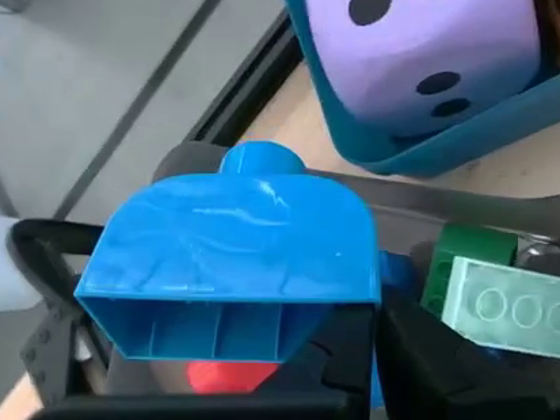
| the blue brick near [235, 263] vs the purple die near [431, 34] nearer camera | the blue brick |
| the surface at [235, 46] observed depth | 1459 millimetres |
| closer to viewer the surface at [286, 197] vs the green brick near [525, 309] | the surface at [286, 197] |
